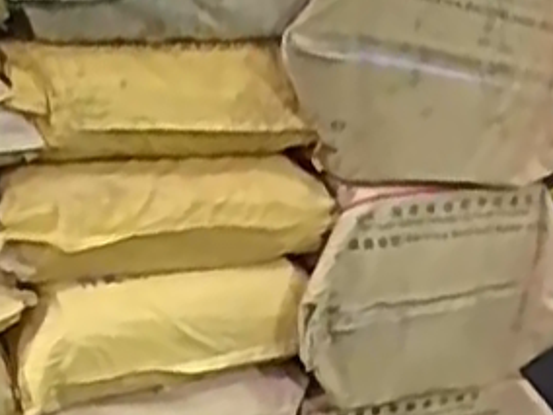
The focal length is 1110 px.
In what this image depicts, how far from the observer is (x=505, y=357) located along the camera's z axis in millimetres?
1597

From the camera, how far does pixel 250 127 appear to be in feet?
4.514

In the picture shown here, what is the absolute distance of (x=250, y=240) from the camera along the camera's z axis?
141.5cm

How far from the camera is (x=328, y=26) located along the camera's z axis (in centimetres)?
129.9

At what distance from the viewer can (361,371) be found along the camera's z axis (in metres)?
1.529

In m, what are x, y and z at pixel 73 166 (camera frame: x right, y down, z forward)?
(-0.244, -0.049, 1.328)

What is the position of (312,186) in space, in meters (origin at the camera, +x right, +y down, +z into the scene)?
(0.046, -0.027, 1.424)

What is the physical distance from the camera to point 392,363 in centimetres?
153.1

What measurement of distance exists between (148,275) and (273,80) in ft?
0.950

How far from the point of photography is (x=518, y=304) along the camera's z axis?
156.3 cm

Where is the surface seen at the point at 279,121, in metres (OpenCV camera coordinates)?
(0.003, -0.111, 1.452)

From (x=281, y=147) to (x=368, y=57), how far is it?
15.5cm

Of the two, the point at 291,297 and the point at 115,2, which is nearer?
the point at 115,2

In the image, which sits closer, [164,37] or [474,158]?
[164,37]

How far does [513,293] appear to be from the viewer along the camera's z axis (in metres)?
1.547

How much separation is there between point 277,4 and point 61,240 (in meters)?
0.383

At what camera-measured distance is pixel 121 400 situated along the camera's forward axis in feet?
4.606

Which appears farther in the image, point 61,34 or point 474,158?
point 474,158

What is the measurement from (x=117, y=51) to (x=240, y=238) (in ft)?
0.938

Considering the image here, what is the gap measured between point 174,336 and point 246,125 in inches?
11.17

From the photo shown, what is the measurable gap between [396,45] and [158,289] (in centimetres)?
41.9
